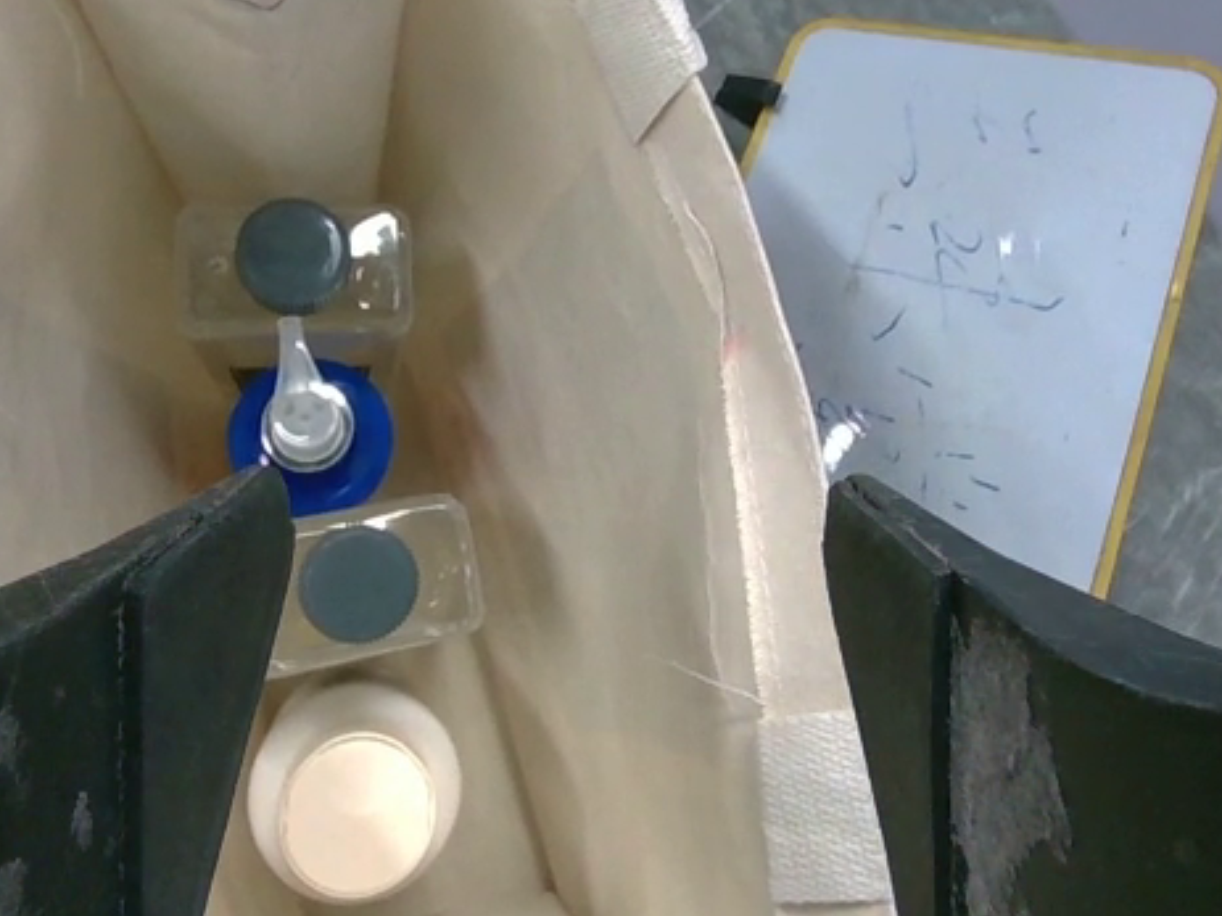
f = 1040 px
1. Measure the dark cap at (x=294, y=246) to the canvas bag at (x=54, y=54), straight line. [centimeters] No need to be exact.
8 cm
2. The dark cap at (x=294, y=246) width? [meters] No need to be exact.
0.03 m
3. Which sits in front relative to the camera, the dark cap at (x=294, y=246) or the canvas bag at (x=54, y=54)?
The canvas bag
